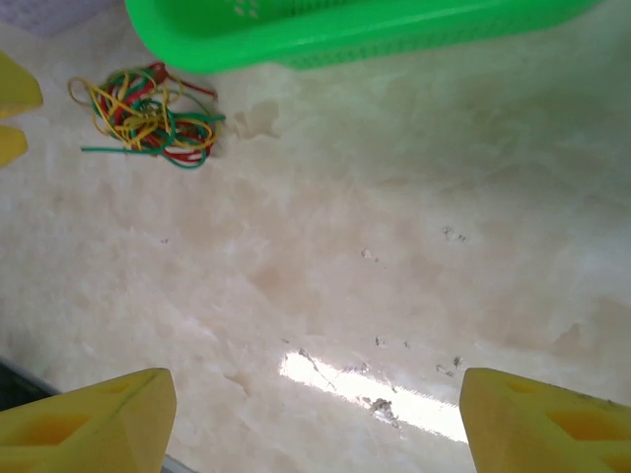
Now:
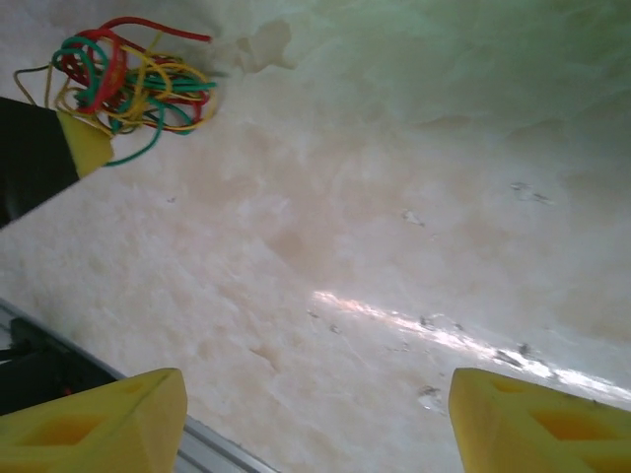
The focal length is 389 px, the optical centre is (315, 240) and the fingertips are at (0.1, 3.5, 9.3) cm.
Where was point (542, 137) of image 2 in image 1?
[462, 194]
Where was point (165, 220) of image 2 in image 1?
[156, 258]
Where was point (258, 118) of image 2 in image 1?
[248, 174]
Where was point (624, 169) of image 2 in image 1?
[518, 218]
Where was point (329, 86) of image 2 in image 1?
[307, 152]
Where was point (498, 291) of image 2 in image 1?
[435, 313]
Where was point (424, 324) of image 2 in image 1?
[378, 344]
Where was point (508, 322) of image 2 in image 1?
[443, 339]
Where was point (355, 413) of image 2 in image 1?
[318, 431]
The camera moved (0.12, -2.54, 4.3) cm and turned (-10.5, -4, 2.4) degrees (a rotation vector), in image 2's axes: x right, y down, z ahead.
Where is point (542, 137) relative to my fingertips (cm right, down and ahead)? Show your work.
Same point in image 1: (462, 194)
Lens distortion: small
With the camera's turn undone = (462, 194) rotated by (10.5, 4, -2.4) degrees = (497, 109)
Parallax in x = 497 − 542 = -45 px
Pixels from centre = 497 − 315 = 182 px
Depth = (focal length × move right − pixels from centre × move ahead) ÷ parallax = (389 × 0.12 − 182 × 4.3) ÷ (-45) = (46.68 − 782.6) ÷ (-45) = -735.92 ÷ (-45) = 16.4 cm
Right of the camera = (x − centre x) × depth ÷ focal length = (542 − 315) × 16.4 ÷ 389 = 9.6 cm
Down from the camera = (y − centre y) × depth ÷ focal length = (137 − 240) × 16.4 ÷ 389 = -4.3 cm
From the fingertips = (right, down, depth) − fingertips = (9.6, -4.3, 16.4) − (0.1, 3.5, 9.3) = (9.5, -7.8, 7.1) cm
Between the fingers? no
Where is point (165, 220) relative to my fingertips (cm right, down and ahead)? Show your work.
Same point in image 1: (156, 258)
Lens distortion: small
With the camera's turn undone = (156, 258) rotated by (10.5, 4, -2.4) degrees = (185, 193)
Parallax in y = 193 − 220 = -27 px
Pixels from centre = 193 − 240 = -47 px
Depth = (focal length × move down − pixels from centre × move ahead) ÷ parallax = (389 × (-2.54) − (-47) × 4.3) ÷ (-27) = (-988.06 − (-202.1)) ÷ (-27) = -785.96 ÷ (-27) = 29.1 cm
Right of the camera = (x − centre x) × depth ÷ focal length = (165 − 315) × 29.1 ÷ 389 = -11.2 cm
Down from the camera = (y − centre y) × depth ÷ focal length = (220 − 240) × 29.1 ÷ 389 = -1.5 cm
From the fingertips = (right, down, depth) − fingertips = (-11.2, -1.5, 29.1) − (0.1, 3.5, 9.3) = (-11.3, -5.0, 19.8) cm
Between the fingers? no
